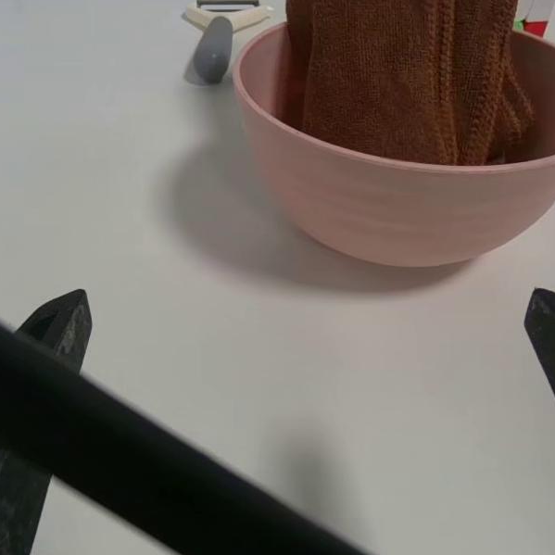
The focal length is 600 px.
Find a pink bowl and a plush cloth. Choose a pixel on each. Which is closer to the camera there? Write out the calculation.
Pink bowl: pixel (407, 214), depth ≈ 20.5 cm
Plush cloth: pixel (403, 78), depth ≈ 24.5 cm
Depths: 20.5 < 24.5
Closer: pink bowl
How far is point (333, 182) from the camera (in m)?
0.206
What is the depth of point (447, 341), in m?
0.236
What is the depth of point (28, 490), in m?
0.088
